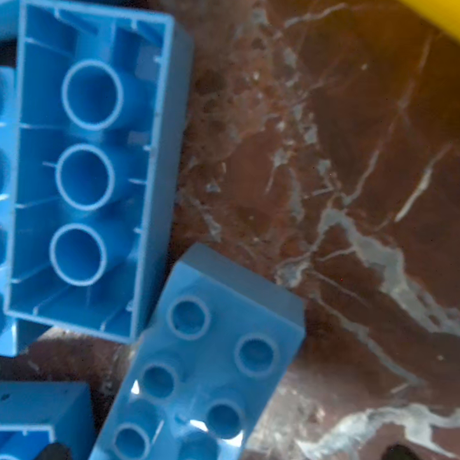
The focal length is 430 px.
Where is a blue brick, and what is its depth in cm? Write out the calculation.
Pixel: (225, 333)
Edges: (129, 371), (249, 435)
Apparent size = √((249 − 129)² + (435 − 371)²) = 136 px
Actual size ≈ 3.0 cm
Distance from the camera = focal length × actual size / apparent size = 430 × 3.0 / 136 = 9.5 cm
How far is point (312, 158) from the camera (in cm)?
10.5
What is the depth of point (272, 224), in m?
0.109
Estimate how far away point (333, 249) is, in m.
0.107
